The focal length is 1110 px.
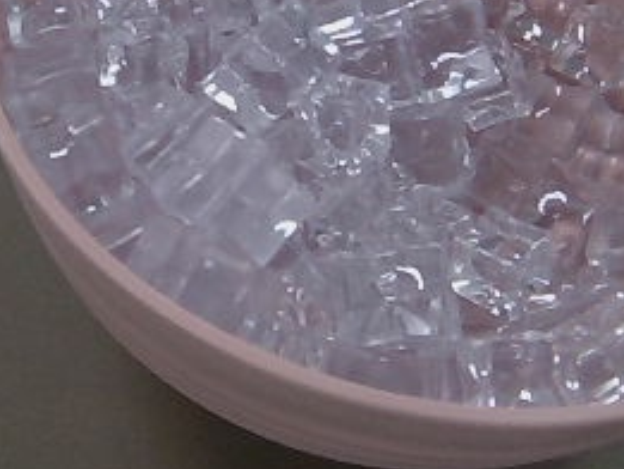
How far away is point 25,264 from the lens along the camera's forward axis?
303 mm

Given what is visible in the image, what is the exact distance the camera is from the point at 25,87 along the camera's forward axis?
0.772 feet

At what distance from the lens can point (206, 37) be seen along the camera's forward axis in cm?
27.2

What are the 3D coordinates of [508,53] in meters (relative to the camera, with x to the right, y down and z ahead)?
(0.051, -0.048, 0.307)

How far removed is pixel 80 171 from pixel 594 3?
6.28 inches

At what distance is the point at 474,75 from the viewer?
287 millimetres

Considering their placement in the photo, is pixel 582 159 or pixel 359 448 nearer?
pixel 359 448

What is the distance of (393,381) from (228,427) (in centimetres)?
6.9

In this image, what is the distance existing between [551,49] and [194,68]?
0.101 m

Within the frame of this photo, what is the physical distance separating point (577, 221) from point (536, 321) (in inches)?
1.39

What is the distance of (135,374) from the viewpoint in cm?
29.1

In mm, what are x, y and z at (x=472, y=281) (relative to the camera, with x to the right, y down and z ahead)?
(36, 10, 261)

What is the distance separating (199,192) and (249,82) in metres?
0.036

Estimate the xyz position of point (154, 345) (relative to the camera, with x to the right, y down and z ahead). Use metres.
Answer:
(-0.031, 0.022, 0.219)

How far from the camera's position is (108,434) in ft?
0.921

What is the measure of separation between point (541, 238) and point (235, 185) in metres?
0.076

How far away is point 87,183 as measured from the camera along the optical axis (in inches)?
9.22

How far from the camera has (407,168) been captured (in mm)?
272

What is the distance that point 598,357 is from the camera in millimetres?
239

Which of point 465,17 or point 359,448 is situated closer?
point 359,448
